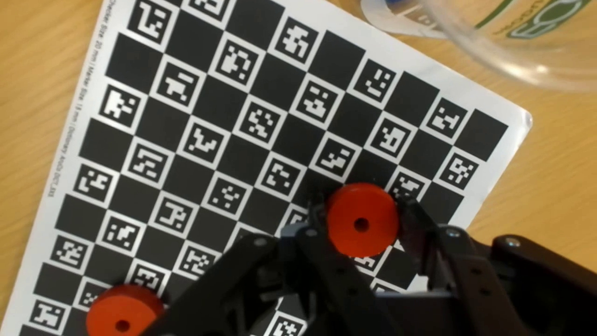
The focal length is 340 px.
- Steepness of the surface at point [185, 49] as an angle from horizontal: 4°
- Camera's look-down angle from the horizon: 72°
